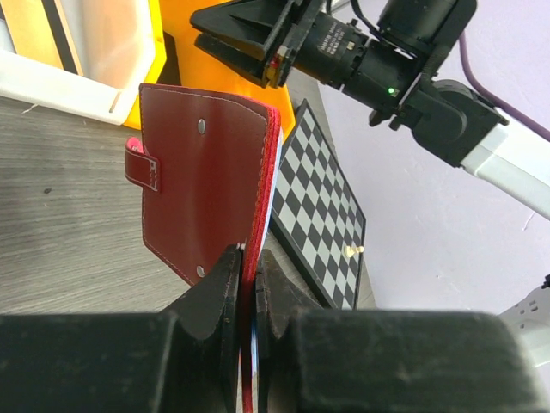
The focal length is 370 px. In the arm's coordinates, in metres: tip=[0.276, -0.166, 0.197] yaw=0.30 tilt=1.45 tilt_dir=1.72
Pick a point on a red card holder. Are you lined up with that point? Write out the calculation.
Red card holder: pixel (202, 194)
Going straight down, the gripper lands at: (26, 315)
Error right in the picture: about -0.015 m (as if seen from straight overhead; perspective puts the point's pixel right of the landing spot)
Error up in the picture: about 0.026 m
Picture right, in the arm's axes = (cos(yaw), sin(yaw)) = (cos(0.30), sin(0.30)) = (0.955, 0.296)
Picture up, in the arm's axes = (-sin(yaw), cos(yaw)) = (-0.296, 0.955)
Move = error right * picture right + error up * picture up = -0.015 * (0.955, 0.296) + 0.026 * (-0.296, 0.955) = (-0.022, 0.020) m
New position = tip + move = (0.276, -0.166) + (-0.022, 0.020) = (0.254, -0.146) m
Length of the move = sqrt((-0.022)^2 + 0.020^2) = 0.030 m
Lined up (within 0.02 m)? 0.030 >= 0.02, so no
